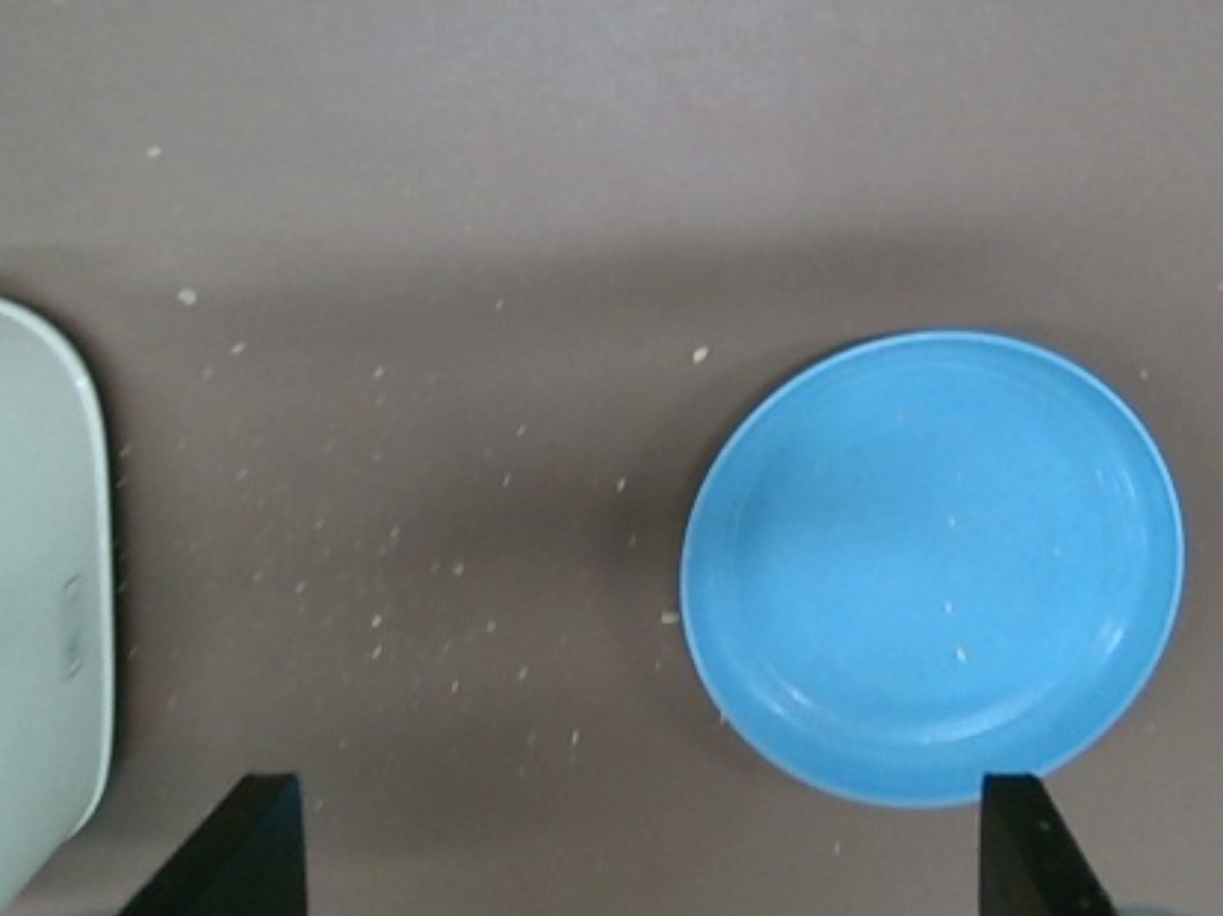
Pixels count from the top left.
[request] Can the hand, opened 9.3 cm, get around the blue plate at <934, 536>?
[reply] nope
[request] How far into the scene is the blue plate at <934, 536>, counting from the camera?
[reply] approx. 46 cm
